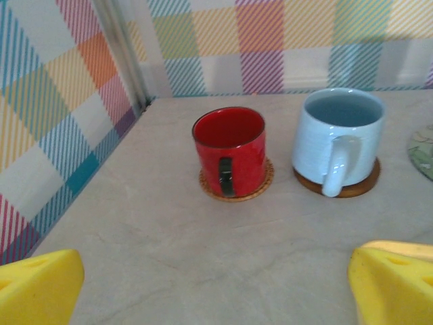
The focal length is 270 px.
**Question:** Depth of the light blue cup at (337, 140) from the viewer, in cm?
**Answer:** It's 27.7 centimetres away.

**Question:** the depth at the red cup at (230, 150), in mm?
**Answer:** Roughly 286 millimetres from the viewpoint.

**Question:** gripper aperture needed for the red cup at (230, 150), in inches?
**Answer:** About 3.1 inches.

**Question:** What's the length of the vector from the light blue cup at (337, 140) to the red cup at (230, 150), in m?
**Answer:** Somewhere around 0.112 metres.

